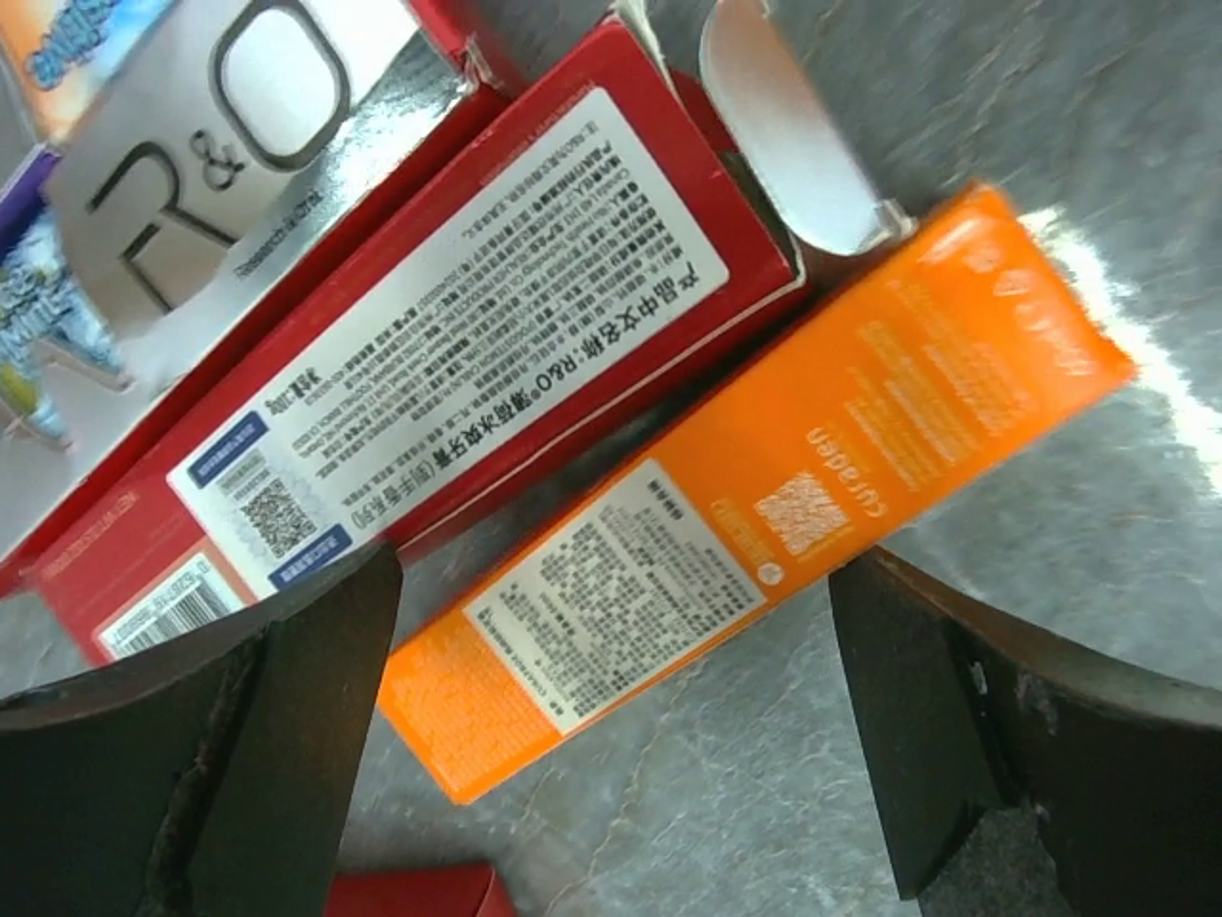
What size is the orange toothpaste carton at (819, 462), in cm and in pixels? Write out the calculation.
Physical size ≈ 15.1 cm
Edges: (428, 767), (1058, 277)
Size in pixels = √((1058 - 428)² + (767 - 277)²) = 798 px
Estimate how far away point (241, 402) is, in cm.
14.6
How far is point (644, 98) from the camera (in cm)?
11.4
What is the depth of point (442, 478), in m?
0.138
